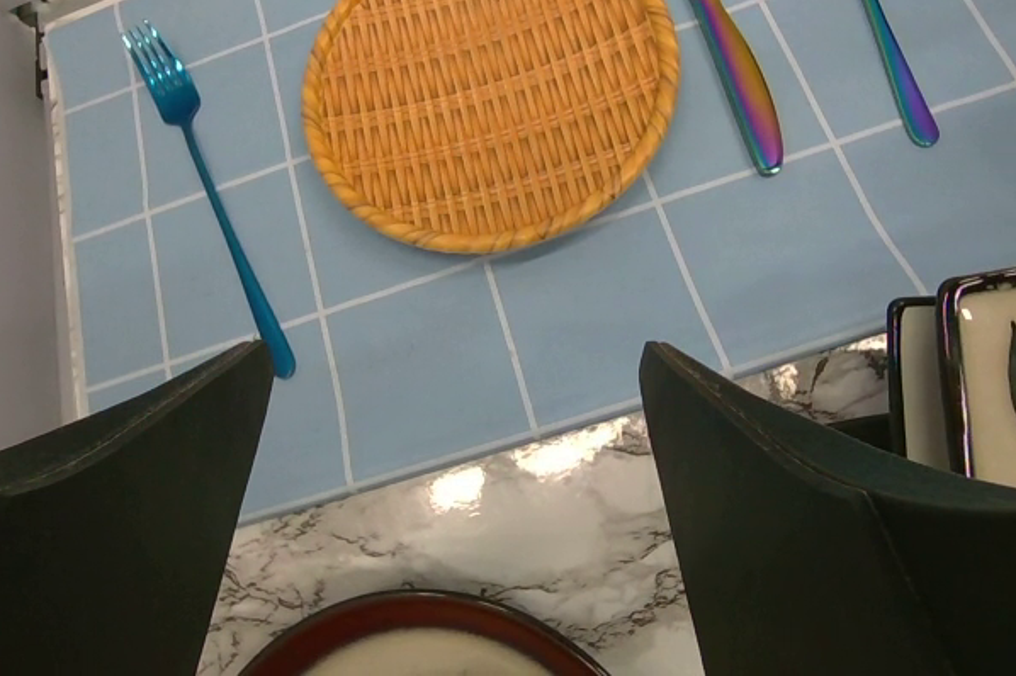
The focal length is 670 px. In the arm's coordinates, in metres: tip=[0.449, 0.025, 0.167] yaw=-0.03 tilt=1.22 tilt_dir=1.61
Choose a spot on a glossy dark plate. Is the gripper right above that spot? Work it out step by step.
Glossy dark plate: at (362, 617)
Spot straight below the gripper: (532, 431)
Offset right in the picture ≈ -0.067 m
Offset up in the picture ≈ -0.071 m
Picture right, in the arm's axes = (cos(yaw), sin(yaw)) = (cos(-0.03), sin(-0.03)) = (1.000, -0.030)
Picture up, in the arm's axes = (-sin(yaw), cos(yaw)) = (0.030, 1.000)
Move = offset right * picture right + offset up * picture up = -0.067 * (1.000, -0.030) + (-0.071) * (0.030, 1.000) = (-0.069, -0.069) m
Goal = tip + move = (0.449, 0.025) + (-0.069, -0.069) = (0.380, -0.044) m
Length of the move = sqrt((-0.069)^2 + (-0.069)^2) = 0.098 m
Lined up (within 0.02 m)? 0.098 >= 0.02, so no
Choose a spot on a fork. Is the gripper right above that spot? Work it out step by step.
Fork: at (174, 90)
Spot straight below the gripper: (532, 431)
Offset right in the picture ≈ -0.187 m
Offset up in the picture ≈ 0.182 m
Picture right, in the arm's axes = (cos(yaw), sin(yaw)) = (cos(-0.03), sin(-0.03)) = (1.000, -0.030)
Picture up, in the arm's axes = (-sin(yaw), cos(yaw)) = (0.030, 1.000)
Move = offset right * picture right + offset up * picture up = -0.187 * (1.000, -0.030) + 0.182 * (0.030, 1.000) = (-0.182, 0.188) m
Goal = tip + move = (0.449, 0.025) + (-0.182, 0.188) = (0.267, 0.213) m
Length of the move = sqrt((-0.182)^2 + 0.188^2) = 0.262 m
Lined up (within 0.02 m)? 0.262 >= 0.02, so no
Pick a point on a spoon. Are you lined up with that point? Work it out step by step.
Spoon: at (921, 124)
Spot straight below the gripper: (532, 431)
Offset right in the picture ≈ 0.175 m
Offset up in the picture ≈ 0.126 m
Picture right, in the arm's axes = (cos(yaw), sin(yaw)) = (cos(-0.03), sin(-0.03)) = (1.000, -0.030)
Picture up, in the arm's axes = (-sin(yaw), cos(yaw)) = (0.030, 1.000)
Move = offset right * picture right + offset up * picture up = 0.175 * (1.000, -0.030) + 0.126 * (0.030, 1.000) = (0.179, 0.121) m
Goal = tip + move = (0.449, 0.025) + (0.179, 0.121) = (0.628, 0.146) m
Length of the move = sqrt(0.179^2 + 0.121^2) = 0.216 m
Lined up (within 0.02 m)? 0.216 >= 0.02, so no
